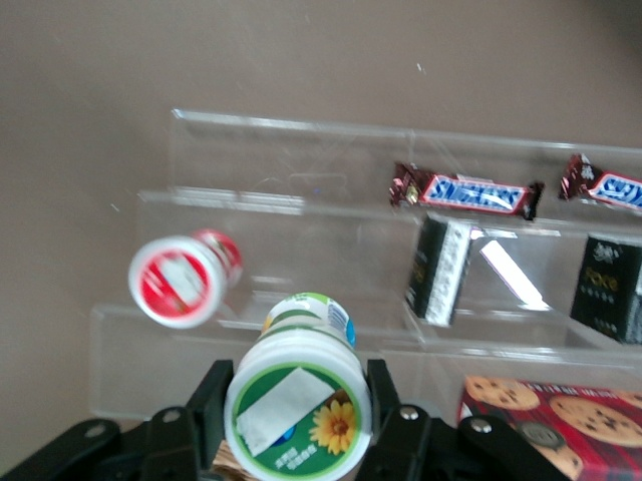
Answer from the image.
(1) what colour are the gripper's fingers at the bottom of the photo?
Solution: the gripper's fingers are black.
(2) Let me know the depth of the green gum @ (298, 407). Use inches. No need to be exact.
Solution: 5
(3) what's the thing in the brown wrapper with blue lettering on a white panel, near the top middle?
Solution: a snickers bar
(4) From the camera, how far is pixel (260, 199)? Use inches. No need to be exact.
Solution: 16
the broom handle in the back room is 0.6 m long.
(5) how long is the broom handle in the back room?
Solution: the broom handle is 0.6 m long.
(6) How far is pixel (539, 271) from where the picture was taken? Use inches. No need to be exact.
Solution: 16
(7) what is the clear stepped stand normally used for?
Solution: it's normally used for holding and displaying small items on tiers.
